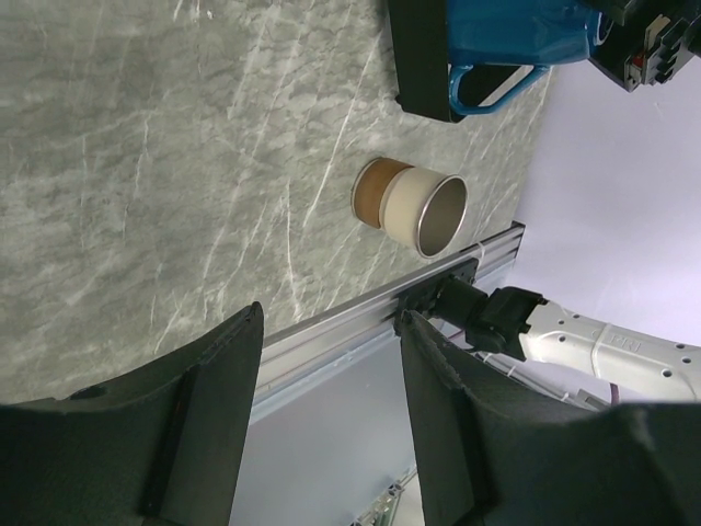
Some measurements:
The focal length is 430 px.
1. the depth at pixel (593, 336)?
roughly 469 mm
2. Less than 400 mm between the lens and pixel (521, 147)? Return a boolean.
false
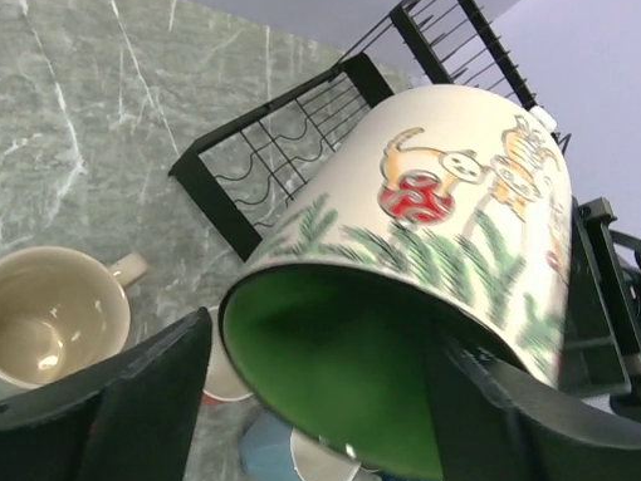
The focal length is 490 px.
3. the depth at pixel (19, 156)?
roughly 471 mm
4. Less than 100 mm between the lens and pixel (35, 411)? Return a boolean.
true
